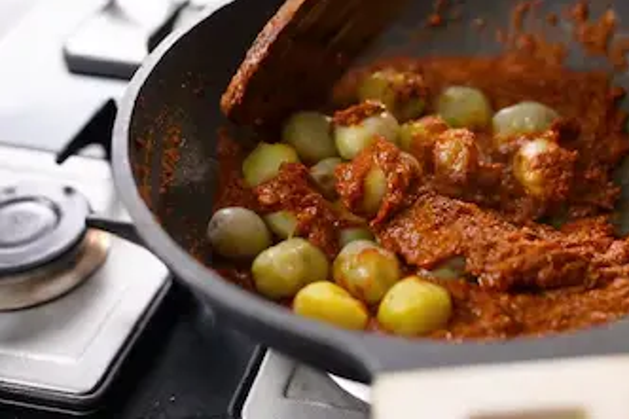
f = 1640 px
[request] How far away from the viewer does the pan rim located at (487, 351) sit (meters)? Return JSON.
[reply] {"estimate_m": 0.632}
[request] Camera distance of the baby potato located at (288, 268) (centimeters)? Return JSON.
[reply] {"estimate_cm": 77.9}
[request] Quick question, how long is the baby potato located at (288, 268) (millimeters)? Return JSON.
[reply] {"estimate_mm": 36}
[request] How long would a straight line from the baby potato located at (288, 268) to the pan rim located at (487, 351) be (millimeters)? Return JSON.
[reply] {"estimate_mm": 174}
